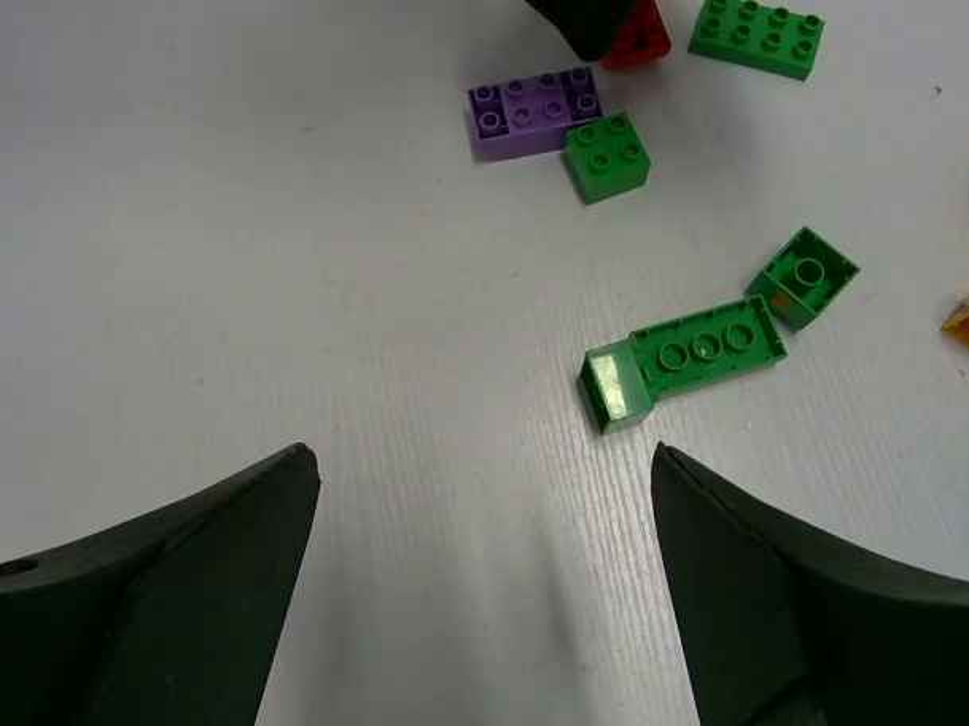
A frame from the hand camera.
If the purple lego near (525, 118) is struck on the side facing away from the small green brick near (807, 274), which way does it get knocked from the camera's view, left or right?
right
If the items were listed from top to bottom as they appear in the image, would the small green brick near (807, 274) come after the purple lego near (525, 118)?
yes
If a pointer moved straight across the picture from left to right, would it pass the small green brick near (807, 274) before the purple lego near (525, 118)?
no
